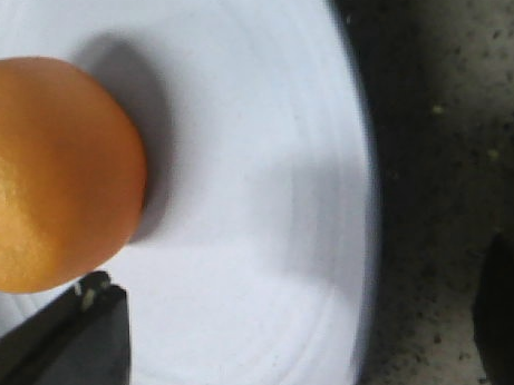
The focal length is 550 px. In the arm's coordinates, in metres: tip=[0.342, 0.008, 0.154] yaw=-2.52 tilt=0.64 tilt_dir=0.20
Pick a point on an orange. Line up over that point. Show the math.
Orange: pixel (40, 161)
Going straight down, the gripper lands at: (354, 276)
Error right in the image: about -0.081 m
Error up in the image: about 0.028 m
Image right, in the arm's axes = (cos(yaw), sin(yaw)) = (cos(-2.52), sin(-2.52)) = (-0.813, -0.582)
Image up, in the arm's axes = (-sin(yaw), cos(yaw)) = (0.582, -0.813)
Move = error right * image right + error up * image up = -0.081 * (-0.813, -0.582) + 0.028 * (0.582, -0.813) = (0.082, 0.024) m
New position = tip + move = (0.342, 0.008) + (0.082, 0.024) = (0.424, 0.032) m
Distance to move = sqrt(0.082^2 + 0.024^2) = 0.085 m
Lined up to begin with (within 0.02 m)? 0.085 >= 0.02, so no
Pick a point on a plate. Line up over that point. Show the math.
Plate: pixel (192, 6)
Going straight down, the gripper lands at: (354, 276)
Error right in the image: about -0.061 m
Error up in the image: about 0.073 m
Image right, in the arm's axes = (cos(yaw), sin(yaw)) = (cos(-2.52), sin(-2.52)) = (-0.813, -0.582)
Image up, in the arm's axes = (-sin(yaw), cos(yaw)) = (0.582, -0.813)
Move = error right * image right + error up * image up = -0.061 * (-0.813, -0.582) + 0.073 * (0.582, -0.813) = (0.092, -0.024) m
New position = tip + move = (0.342, 0.008) + (0.092, -0.024) = (0.434, -0.016) m
Distance to move = sqrt(0.092^2 + (-0.024)^2) = 0.095 m
Lined up to begin with (within 0.02 m)? 0.095 >= 0.02, so no
